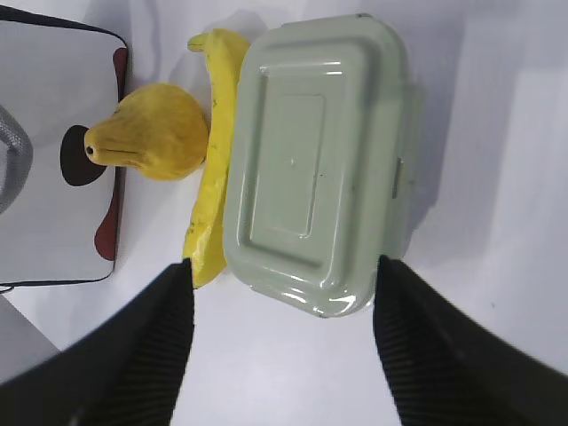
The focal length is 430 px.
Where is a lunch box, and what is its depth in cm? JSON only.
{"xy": [315, 159], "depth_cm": 21.4}
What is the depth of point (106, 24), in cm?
46.5
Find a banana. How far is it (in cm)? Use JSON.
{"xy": [214, 168], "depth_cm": 29.5}
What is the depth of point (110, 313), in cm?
45.5
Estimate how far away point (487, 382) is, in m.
0.065
